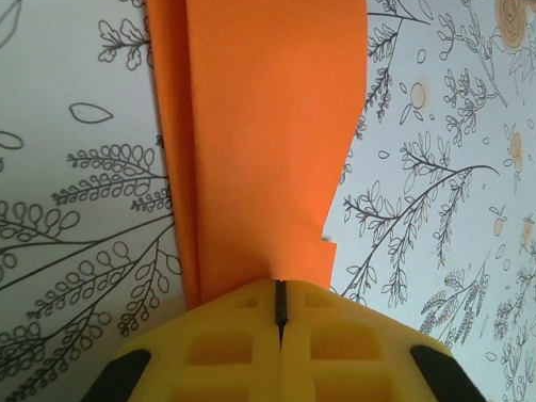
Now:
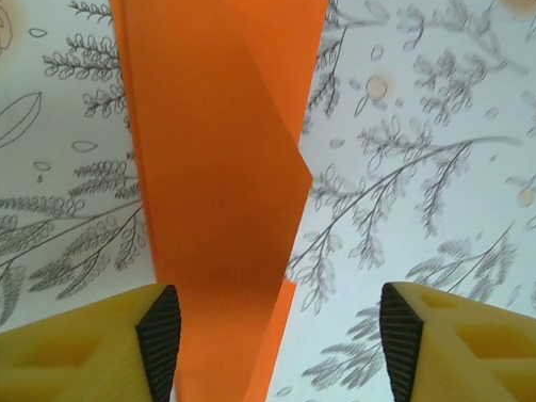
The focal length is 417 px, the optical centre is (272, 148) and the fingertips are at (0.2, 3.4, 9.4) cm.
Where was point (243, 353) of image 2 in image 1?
out of view
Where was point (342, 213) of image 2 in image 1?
[380, 240]
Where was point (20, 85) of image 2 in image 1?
out of view
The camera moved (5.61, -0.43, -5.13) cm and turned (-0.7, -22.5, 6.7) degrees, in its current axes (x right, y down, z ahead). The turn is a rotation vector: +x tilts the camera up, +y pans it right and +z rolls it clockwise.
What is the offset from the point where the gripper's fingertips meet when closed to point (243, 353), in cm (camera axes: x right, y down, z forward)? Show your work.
Same point in image 1: out of view, so can't triangulate
Depth by eye ≈ 12.4 cm
Right of the camera = (x - centre x) × depth / focal length = (243 - 272) × 12.4 / 417 = -0.9 cm
Down from the camera = (y - centre y) × depth / focal length = (353 - 148) × 12.4 / 417 = 6.1 cm
Offset = (right, down, depth) - fingertips = (-0.9, 6.1, 12.4) - (0.2, 3.4, 9.4) = (-1.1, 2.7, 3.0) cm
Would closing now pinch that exact spot? no
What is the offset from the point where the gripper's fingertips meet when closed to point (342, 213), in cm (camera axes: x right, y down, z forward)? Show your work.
Same point in image 1: (380, 240)
Lens distortion: small
Corrected for the turn = (380, 240) rotated by (0.7, 22.5, -6.7) degrees = (599, 227)
Parallax in x = 599 - 342 = 257 px
Pixels from centre = 599 - 272 = 327 px
Depth = (focal length × move right - pixels from centre × move ahead) / parallax = (417 × 5.61 - 327 × (-5.13)) / 257 = (2339.37 - (-1677.51)) / 257 = 4016.88 / 257 = 15.6 cm
Right of the camera = (x - centre x) × depth / focal length = (342 - 272) × 15.6 / 417 = 2.6 cm
Down from the camera = (y - centre y) × depth / focal length = (213 - 148) × 15.6 / 417 = 2.4 cm
Offset = (right, down, depth) - fingertips = (2.6, 2.4, 15.6) - (0.2, 3.4, 9.4) = (2.4, -1.0, 6.2) cm
Would closing now pinch that exact spot? no
